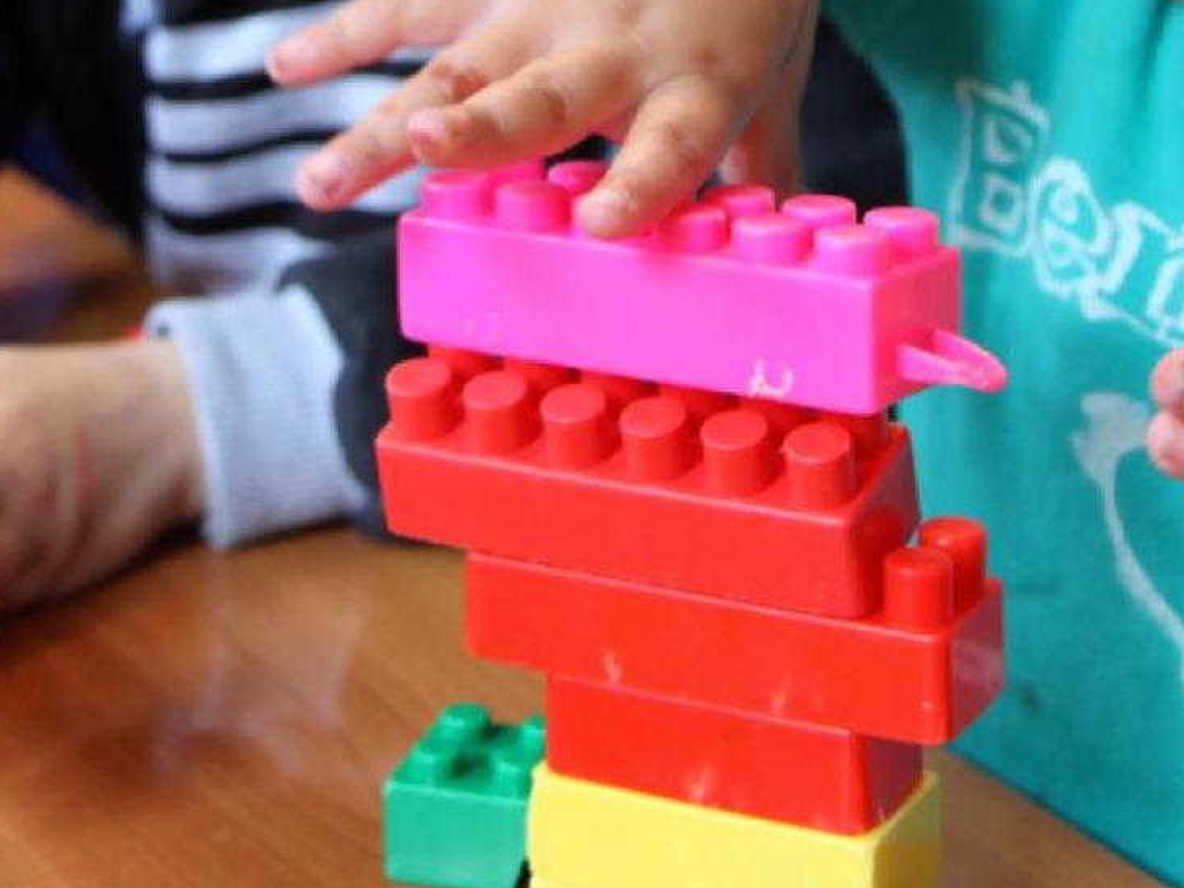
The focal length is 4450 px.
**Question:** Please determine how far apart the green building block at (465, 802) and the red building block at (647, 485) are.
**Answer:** Straight line: 8.8 centimeters.

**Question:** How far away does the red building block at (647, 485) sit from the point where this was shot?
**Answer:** About 65.4 centimeters.

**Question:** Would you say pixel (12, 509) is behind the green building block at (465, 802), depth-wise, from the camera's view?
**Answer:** yes

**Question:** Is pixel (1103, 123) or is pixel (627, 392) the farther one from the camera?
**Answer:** The farther one is pixel (1103, 123).

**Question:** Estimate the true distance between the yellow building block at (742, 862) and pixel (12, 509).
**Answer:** I get 21.2 centimeters.

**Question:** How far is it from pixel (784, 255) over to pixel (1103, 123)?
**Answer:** Close to 23.3 centimeters.

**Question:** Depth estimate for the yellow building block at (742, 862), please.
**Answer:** Somewhere near 66.8 centimeters.

